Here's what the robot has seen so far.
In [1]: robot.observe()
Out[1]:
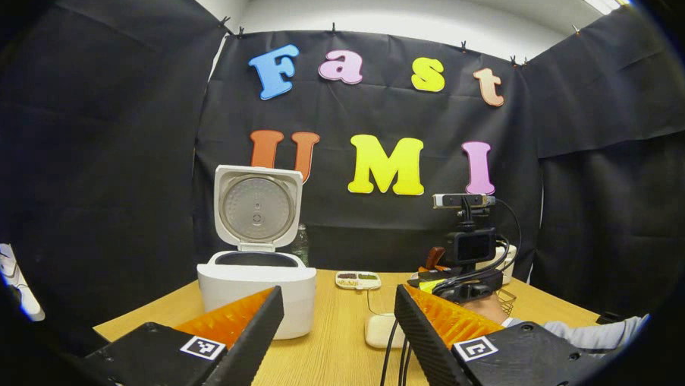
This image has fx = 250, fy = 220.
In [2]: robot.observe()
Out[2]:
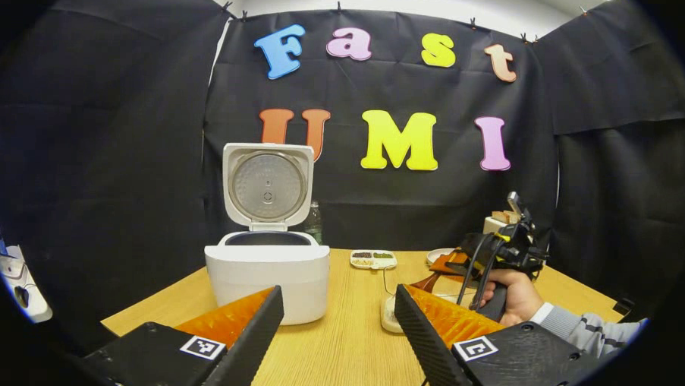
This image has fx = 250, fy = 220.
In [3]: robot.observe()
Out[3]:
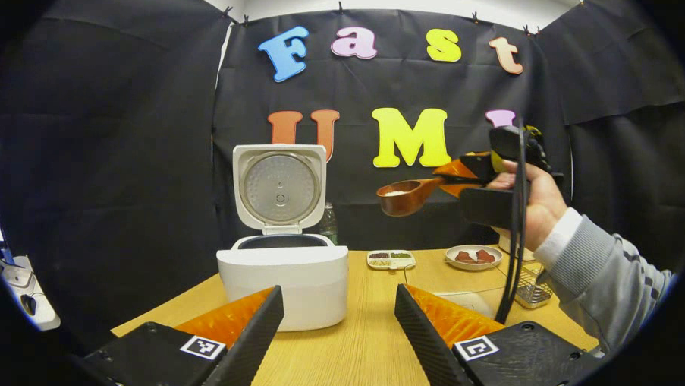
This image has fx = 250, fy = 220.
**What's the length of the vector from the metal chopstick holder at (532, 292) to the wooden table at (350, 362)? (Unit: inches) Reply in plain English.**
From the metal chopstick holder at (532, 292) to the wooden table at (350, 362) it is 16.3 in.

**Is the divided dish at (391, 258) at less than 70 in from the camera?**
yes

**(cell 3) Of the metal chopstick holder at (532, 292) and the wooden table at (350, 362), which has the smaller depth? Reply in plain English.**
Of the metal chopstick holder at (532, 292) and the wooden table at (350, 362), the lower depth value goes to the wooden table.

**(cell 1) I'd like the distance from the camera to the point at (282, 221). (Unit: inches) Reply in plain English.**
The depth of the point at (282, 221) is 24.4 in.

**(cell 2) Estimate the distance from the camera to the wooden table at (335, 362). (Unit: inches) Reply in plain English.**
The wooden table at (335, 362) has a depth from the camera of 11.3 in.

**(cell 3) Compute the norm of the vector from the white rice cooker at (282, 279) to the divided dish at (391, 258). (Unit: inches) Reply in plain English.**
From the white rice cooker at (282, 279) to the divided dish at (391, 258) it is 19.4 in.

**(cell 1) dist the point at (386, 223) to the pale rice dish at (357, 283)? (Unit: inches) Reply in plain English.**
Between the point at (386, 223) and the pale rice dish at (357, 283), the distance is 14.5 in.

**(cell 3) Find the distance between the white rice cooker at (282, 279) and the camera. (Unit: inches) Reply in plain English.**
The estimated depth of the white rice cooker at (282, 279) from the camera is 13.3 in.

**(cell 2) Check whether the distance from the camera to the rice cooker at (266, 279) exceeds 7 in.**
yes

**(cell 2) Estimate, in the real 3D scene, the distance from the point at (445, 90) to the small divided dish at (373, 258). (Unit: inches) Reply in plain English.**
The distance from the point at (445, 90) to the small divided dish at (373, 258) is 34.0 in.

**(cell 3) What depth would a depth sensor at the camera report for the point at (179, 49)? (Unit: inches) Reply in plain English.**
Along the camera's viewing axis, the point at (179, 49) is 27.6 in out.

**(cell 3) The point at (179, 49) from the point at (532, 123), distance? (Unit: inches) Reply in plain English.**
Measured point to point, the point at (179, 49) and the point at (532, 123) are 64.6 in apart.

